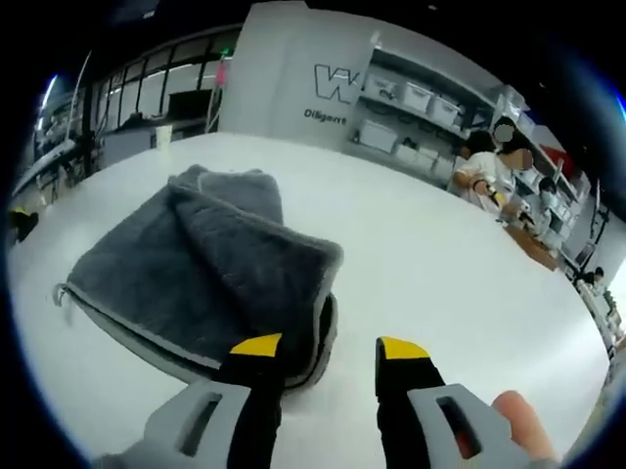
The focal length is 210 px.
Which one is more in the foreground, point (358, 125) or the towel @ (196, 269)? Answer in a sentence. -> In the comparison between point (358, 125) and the towel @ (196, 269), the closer to the camera is the towel @ (196, 269).
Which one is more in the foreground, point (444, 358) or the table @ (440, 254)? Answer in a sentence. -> In the comparison between point (444, 358) and the table @ (440, 254), the closer to the camera is point (444, 358).
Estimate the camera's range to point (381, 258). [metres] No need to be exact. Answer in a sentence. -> From where the picture was taken, point (381, 258) is about 0.29 m away.
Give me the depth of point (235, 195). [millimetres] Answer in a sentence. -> Looking through the camera, point (235, 195) is about 258 mm away.
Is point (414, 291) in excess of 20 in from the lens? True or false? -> false
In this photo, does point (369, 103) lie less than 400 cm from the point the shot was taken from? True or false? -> true
